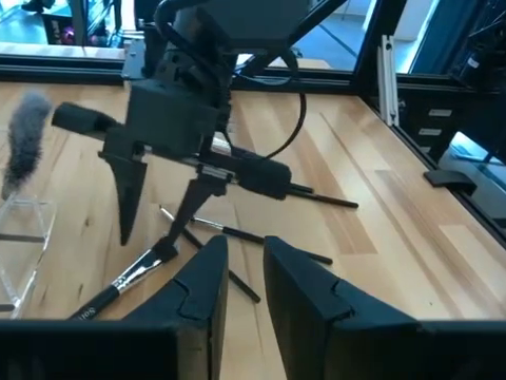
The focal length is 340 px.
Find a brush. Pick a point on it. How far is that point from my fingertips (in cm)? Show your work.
Where the fingertips would meet: pixel (247, 253), depth ≈ 11.0 cm
Brush: pixel (32, 111), depth ≈ 21.7 cm
Ahead = object depth - fingertip depth = 21.7 - 11.0 = 10.7 cm
Right of the fingertips ≈ -12.8 cm
Down from the fingertips ≈ -7.1 cm
Straight-line distance = √(ahead² + right² + down²) = √(10.7² + (-12.8)² + (-7.1)²) = 18.1 cm
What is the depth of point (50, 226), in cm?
31.7
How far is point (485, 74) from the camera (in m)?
0.618
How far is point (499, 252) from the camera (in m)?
0.340
